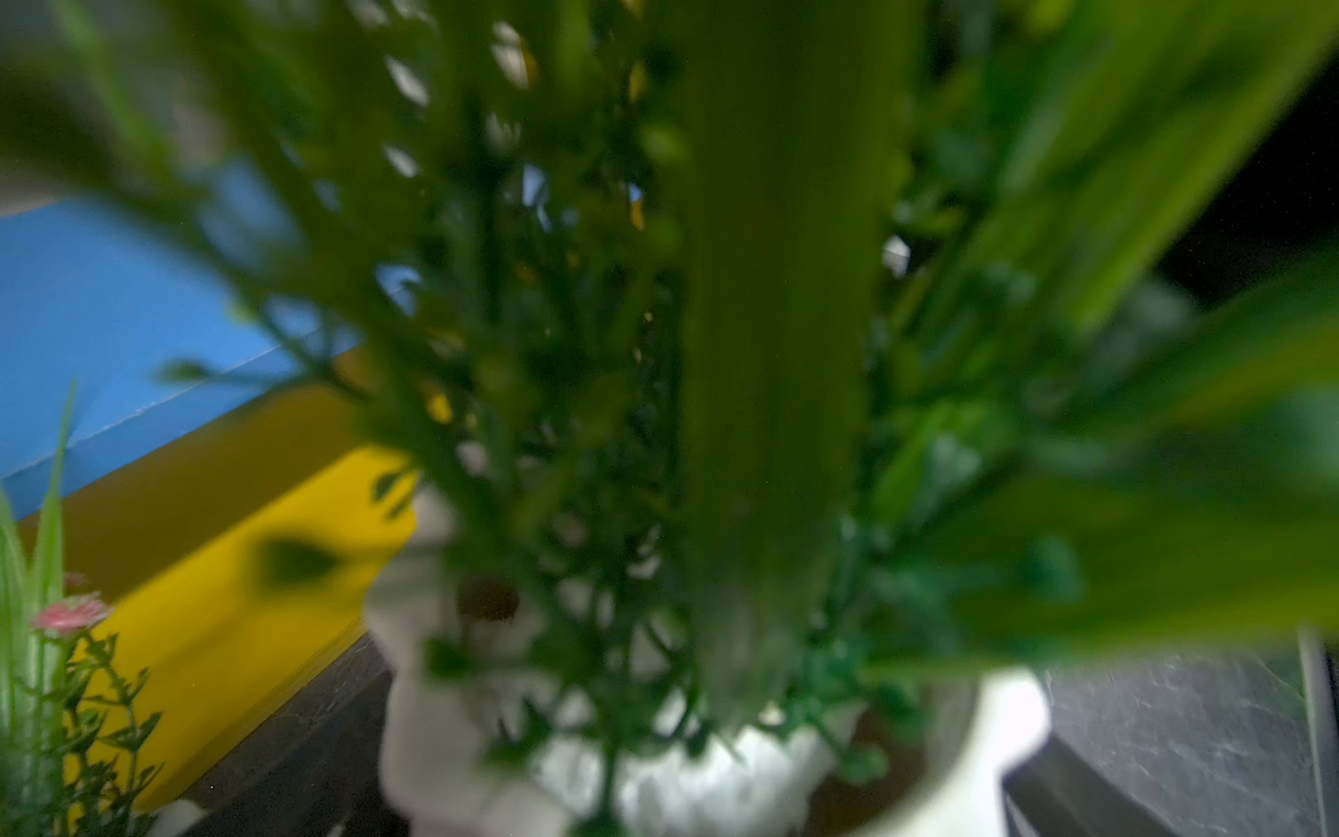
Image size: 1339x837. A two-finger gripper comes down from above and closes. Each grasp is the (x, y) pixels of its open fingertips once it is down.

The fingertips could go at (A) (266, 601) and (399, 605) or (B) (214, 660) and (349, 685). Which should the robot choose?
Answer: A

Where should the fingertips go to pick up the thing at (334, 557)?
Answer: [[303, 661], [356, 554]]

